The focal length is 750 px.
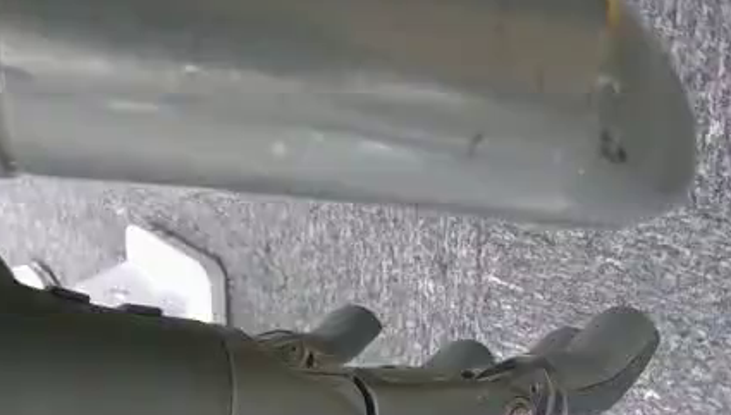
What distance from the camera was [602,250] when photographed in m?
0.704

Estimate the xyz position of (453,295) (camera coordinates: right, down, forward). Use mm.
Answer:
(107, 107, 889)

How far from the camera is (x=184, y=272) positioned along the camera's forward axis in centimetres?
135.7

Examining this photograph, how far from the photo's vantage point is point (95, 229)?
1.673 meters

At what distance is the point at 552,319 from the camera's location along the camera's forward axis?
2.542 ft

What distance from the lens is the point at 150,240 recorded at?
1428 mm

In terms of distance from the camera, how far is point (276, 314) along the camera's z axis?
1.221m

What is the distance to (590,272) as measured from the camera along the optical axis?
2.360 ft

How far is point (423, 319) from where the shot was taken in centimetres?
94.3

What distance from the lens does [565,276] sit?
74.6cm

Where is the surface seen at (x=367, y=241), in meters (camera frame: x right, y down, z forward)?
(0.005, 0.047, 0.987)
